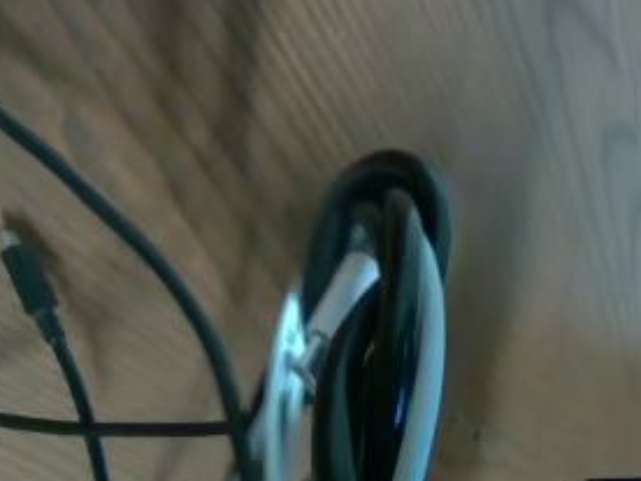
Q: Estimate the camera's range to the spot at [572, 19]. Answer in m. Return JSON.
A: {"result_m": 0.438}
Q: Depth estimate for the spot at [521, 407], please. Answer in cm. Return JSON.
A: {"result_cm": 53.3}
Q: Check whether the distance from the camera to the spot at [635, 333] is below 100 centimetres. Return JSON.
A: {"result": true}
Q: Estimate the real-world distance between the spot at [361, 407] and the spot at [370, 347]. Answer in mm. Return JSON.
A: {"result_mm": 8}
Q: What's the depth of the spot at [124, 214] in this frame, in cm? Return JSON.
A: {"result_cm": 26.7}
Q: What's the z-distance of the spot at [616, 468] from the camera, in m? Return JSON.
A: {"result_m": 0.729}
